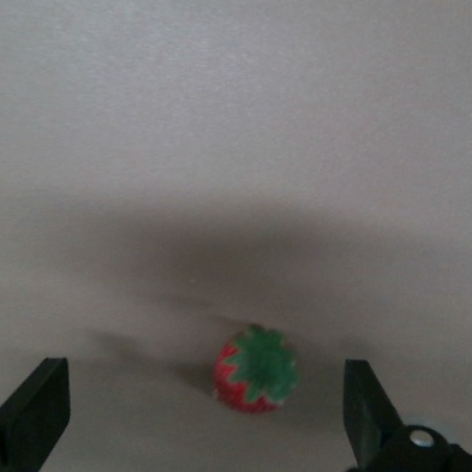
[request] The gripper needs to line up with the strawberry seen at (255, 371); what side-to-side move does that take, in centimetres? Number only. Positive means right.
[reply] 1.7
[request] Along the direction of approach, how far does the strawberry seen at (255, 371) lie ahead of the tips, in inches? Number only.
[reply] 0.4
